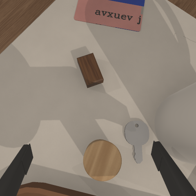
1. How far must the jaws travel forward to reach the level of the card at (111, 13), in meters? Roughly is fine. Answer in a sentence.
Moving straight along its axis, the tool tip reaches the level of the card at (111, 13) after 0.13 m.
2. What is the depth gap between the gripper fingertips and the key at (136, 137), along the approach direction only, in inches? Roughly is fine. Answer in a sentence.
The remaining forward travel before the fingers are even with the key at (136, 137) is 1 in.
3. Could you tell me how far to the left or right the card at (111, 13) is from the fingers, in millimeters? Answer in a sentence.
I need to move sideways to line up with the card at (111, 13), and the move is 27 mm to the right.
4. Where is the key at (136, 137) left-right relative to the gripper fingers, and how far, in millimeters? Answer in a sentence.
Measured left/right from the fingertips, the key at (136, 137) sits 48 mm to the right.
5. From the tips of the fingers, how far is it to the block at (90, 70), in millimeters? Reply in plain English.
Straight-line range from the fingertips to the block at (90, 70): 83 mm.
